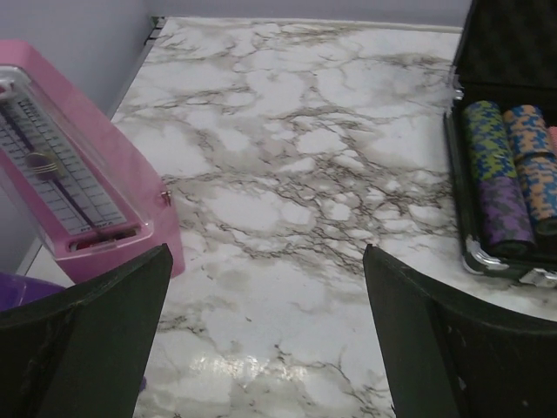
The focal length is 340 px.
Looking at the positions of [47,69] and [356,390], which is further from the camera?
[356,390]

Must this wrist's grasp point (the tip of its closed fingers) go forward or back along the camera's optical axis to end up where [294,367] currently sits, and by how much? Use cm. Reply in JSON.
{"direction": "forward", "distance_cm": 12.6}

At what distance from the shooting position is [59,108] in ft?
0.632

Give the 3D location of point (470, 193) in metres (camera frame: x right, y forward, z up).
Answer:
(0.184, 0.329, 0.019)

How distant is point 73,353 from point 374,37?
56.0cm

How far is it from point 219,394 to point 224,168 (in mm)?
227

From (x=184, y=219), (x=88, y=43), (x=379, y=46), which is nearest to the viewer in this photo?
(x=184, y=219)

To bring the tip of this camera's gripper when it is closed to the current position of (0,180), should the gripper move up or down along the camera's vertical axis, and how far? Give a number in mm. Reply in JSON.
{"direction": "up", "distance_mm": 39}

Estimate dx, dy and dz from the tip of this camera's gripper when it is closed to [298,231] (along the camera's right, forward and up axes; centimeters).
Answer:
(2.4, 19.2, 0.1)

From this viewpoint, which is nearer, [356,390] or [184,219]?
[356,390]

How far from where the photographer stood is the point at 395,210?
352mm

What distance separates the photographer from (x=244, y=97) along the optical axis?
44.7cm

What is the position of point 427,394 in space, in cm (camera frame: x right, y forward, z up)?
(3.8, 8.7, -4.7)

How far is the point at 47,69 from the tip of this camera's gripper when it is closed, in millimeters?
165

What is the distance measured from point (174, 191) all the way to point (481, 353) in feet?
1.140

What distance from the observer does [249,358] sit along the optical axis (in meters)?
0.280

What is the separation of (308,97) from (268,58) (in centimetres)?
10.1

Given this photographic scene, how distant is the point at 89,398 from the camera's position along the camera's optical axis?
0.285 feet

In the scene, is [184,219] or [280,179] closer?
[184,219]

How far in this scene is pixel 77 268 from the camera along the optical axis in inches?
10.61

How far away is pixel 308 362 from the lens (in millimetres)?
277

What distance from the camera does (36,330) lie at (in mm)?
68

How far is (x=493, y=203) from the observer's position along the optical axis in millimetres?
303

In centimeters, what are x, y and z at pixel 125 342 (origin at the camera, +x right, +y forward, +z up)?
(-4.9, 10.7, -4.1)

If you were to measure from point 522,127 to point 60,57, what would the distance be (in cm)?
52.5

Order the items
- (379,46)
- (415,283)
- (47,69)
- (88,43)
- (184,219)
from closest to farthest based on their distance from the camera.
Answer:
(415,283)
(47,69)
(184,219)
(88,43)
(379,46)

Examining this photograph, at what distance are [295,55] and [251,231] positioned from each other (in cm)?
29.5
